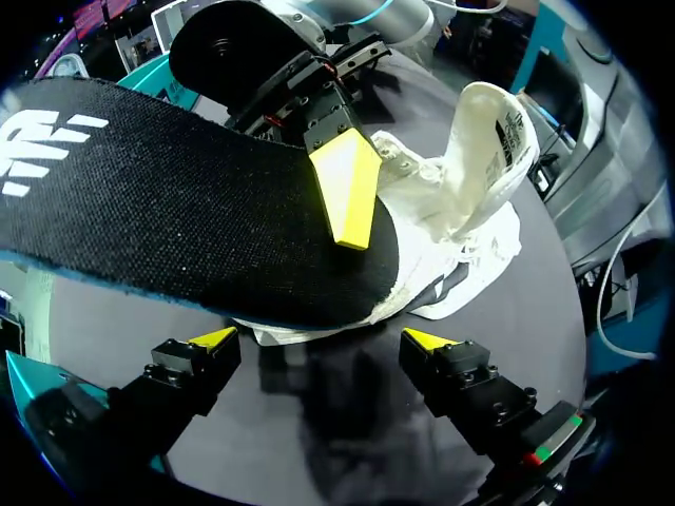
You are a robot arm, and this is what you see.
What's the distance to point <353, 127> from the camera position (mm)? 74 mm
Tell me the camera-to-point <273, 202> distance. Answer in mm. 61 mm
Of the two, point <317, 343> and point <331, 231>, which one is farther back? Point <317, 343>
